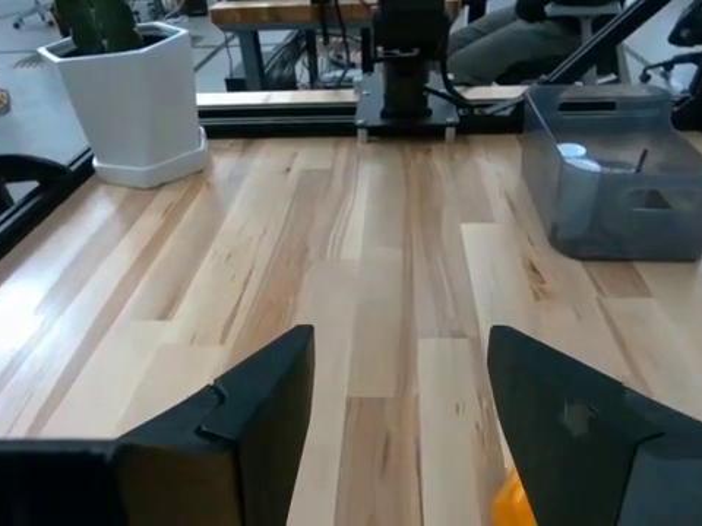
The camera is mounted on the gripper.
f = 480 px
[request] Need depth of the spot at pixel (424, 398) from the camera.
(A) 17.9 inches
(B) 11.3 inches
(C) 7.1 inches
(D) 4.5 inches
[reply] B
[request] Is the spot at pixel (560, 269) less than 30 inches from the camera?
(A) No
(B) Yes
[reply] B
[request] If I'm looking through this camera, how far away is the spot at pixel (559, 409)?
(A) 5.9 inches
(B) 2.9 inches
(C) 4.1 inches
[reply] B
